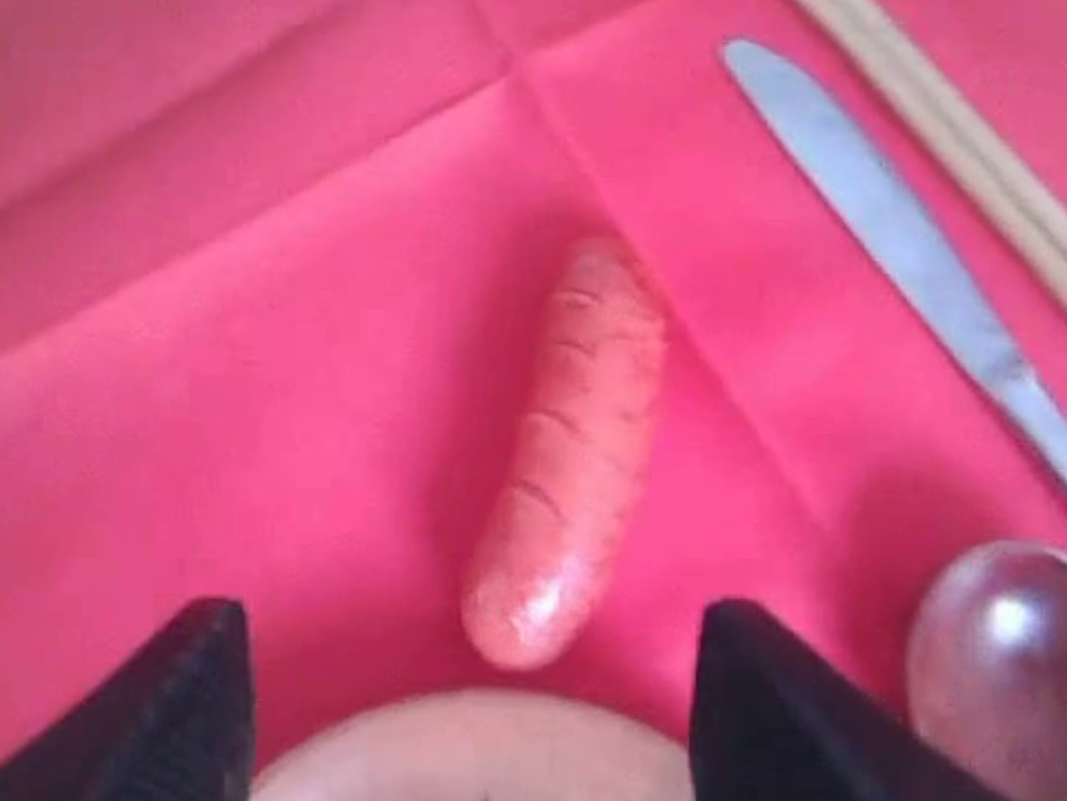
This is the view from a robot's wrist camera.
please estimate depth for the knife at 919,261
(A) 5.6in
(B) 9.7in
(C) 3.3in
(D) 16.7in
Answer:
B
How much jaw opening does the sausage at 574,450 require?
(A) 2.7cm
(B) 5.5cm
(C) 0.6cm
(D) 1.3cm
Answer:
A
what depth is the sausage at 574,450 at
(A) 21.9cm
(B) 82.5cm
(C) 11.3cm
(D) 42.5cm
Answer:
A
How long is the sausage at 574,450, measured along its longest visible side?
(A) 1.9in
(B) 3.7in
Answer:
B
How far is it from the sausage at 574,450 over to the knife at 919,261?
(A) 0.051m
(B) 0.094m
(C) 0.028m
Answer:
B
